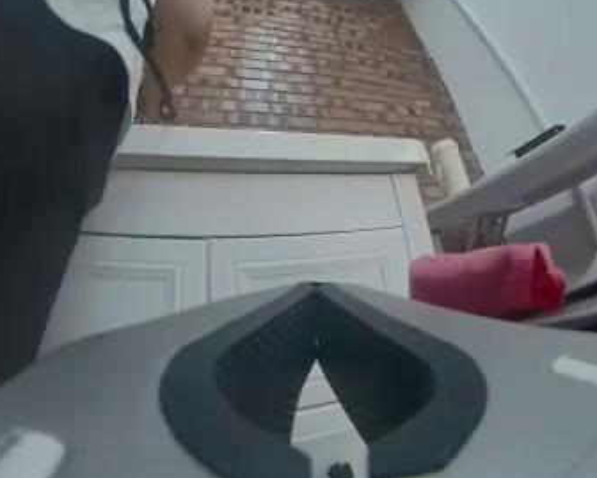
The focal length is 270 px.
> Determine the distance from the cloth located at [487, 278] to pixel [228, 98]. A rough figure will do.
104 cm
> Which of these two is further from the camera: the cloth located at [487, 278], pixel [436, 135]?
Pixel [436, 135]
> How far does pixel [228, 98] lie from the point of view of this shot? A rough figure will do.
92 cm
> Is pixel [388, 20] more remote from the camera than pixel [521, 189]?
Yes
